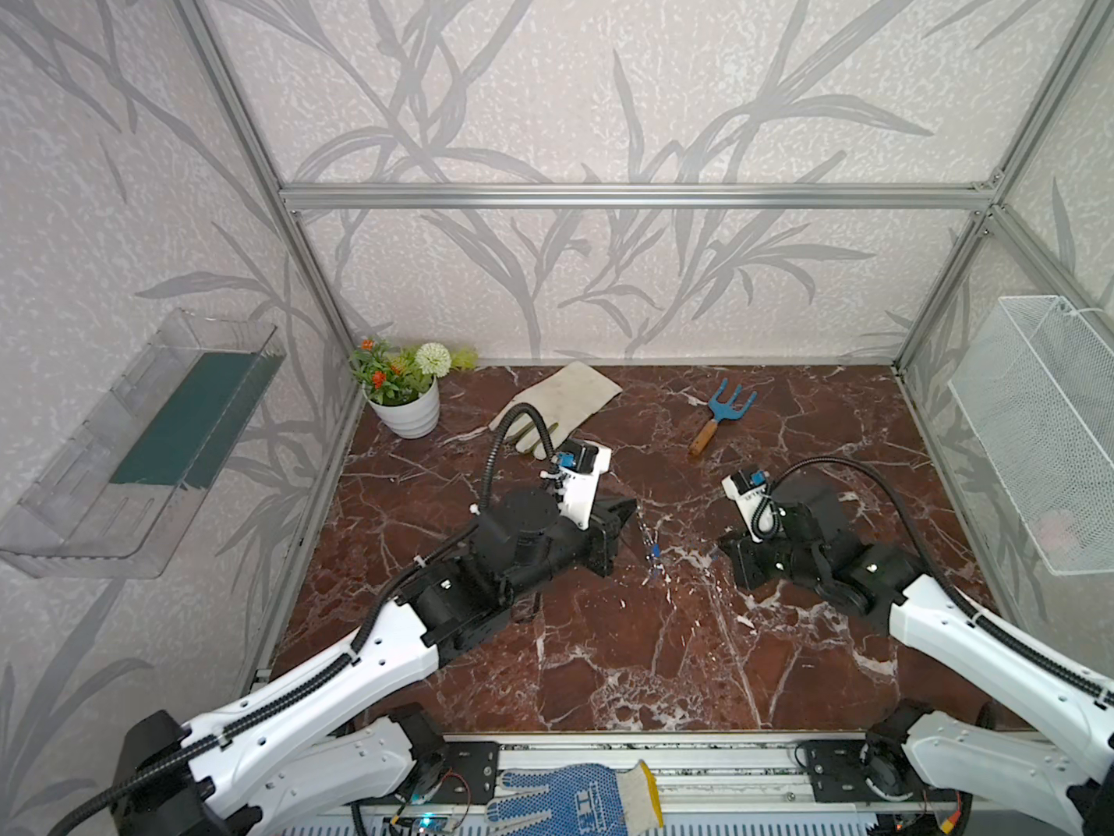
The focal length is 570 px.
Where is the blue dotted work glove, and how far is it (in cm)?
(600, 810), 72.1 cm
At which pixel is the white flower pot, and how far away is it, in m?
(418, 417), 1.059 m
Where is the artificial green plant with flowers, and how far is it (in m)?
(384, 380), 0.995 m
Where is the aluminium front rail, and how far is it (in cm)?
(733, 810), 73.1 cm
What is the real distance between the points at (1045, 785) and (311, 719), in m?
0.608
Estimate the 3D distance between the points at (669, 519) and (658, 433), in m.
0.190
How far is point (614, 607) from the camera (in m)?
0.903
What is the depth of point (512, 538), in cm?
50.7
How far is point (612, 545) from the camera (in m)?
0.615
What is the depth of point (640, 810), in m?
0.714
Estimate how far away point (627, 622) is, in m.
0.885
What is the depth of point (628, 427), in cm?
113.8
